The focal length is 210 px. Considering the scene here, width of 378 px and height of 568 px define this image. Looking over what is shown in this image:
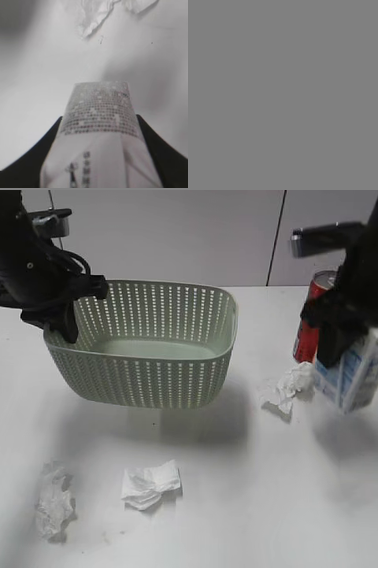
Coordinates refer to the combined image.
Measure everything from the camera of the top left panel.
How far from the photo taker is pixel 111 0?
0.187m

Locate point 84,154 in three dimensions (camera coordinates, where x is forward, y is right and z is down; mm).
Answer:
(68, -3, 19)

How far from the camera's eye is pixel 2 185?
63mm

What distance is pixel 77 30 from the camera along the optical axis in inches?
8.32

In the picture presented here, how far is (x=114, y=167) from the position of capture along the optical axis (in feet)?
0.212

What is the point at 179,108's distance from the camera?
24.0 cm

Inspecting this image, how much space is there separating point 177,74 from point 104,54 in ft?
0.265

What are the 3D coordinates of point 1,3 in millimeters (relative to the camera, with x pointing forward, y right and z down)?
(207, -89, -87)

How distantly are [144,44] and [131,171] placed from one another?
16.8 cm

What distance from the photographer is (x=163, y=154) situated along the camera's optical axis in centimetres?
8.0

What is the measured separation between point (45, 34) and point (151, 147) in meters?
0.172

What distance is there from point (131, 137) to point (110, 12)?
0.154 meters

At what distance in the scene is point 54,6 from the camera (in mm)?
204

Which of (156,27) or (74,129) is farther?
(156,27)

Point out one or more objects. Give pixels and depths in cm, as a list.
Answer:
- carton (101, 141): 7.2 cm

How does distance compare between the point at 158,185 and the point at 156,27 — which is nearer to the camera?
the point at 158,185

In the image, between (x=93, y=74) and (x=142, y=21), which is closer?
(x=142, y=21)

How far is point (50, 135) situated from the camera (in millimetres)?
97
